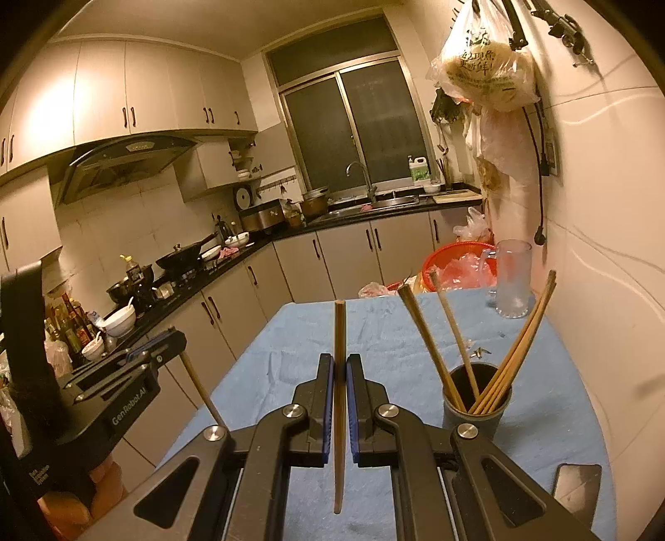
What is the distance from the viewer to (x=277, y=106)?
176.6cm

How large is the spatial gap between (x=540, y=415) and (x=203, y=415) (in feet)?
1.927

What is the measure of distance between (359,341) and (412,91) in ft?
6.603

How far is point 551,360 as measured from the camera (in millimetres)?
317

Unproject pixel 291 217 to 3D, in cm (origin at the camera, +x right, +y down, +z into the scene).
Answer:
(-32.6, -55.6, 176.9)

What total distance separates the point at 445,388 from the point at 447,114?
1.815 meters

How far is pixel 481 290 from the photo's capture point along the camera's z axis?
22.69 inches

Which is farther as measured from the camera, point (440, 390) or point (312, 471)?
point (440, 390)

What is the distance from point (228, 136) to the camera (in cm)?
167.4

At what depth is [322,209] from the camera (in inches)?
77.83

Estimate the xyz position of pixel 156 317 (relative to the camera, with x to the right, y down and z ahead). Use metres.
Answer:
(-0.774, 0.101, 0.901)

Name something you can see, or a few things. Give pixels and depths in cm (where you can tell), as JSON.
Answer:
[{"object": "clear glass mug", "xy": [513, 281]}, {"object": "light wooden chopstick", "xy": [340, 399], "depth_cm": 11.9}]

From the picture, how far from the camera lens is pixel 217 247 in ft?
5.501

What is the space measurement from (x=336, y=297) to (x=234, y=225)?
1.041 metres

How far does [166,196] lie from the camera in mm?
1444

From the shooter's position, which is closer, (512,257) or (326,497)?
(326,497)

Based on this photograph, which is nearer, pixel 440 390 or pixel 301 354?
pixel 440 390

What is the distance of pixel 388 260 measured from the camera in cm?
161.5
